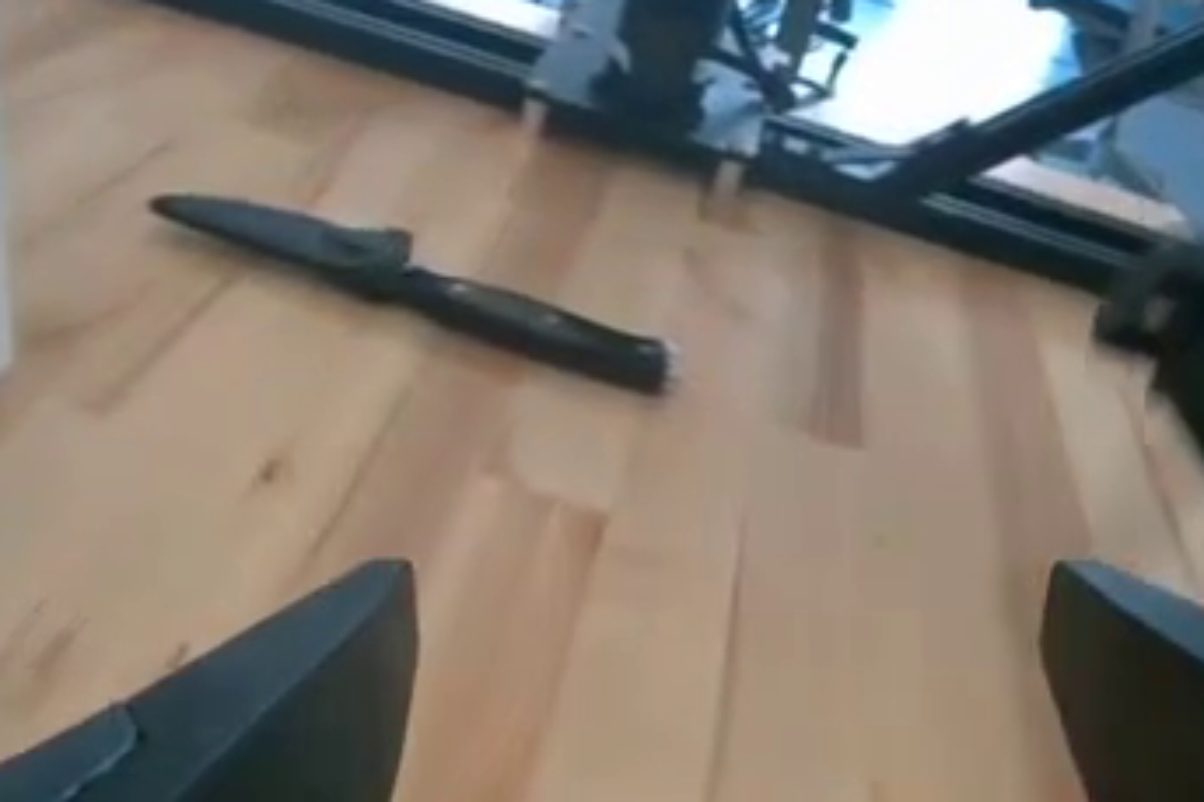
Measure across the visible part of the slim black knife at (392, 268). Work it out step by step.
Real size ≈ 19.4 cm
Edge pixels: (191, 196), (668, 367)
Size in the image = √((668 − 191)² + (367 − 196)²) = 507 px
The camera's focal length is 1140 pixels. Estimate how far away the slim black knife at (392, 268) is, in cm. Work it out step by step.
Depth = focal length × real size / size in the image = 1140 × 19.4 / 507 = 43.6 cm
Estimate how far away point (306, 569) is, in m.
0.315
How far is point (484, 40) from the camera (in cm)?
63.6
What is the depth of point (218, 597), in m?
0.301
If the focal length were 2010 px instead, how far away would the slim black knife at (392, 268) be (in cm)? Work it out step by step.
Depth = focal length × real size / size in the image = 2010 × 19.4 / 507 = 76.9 cm
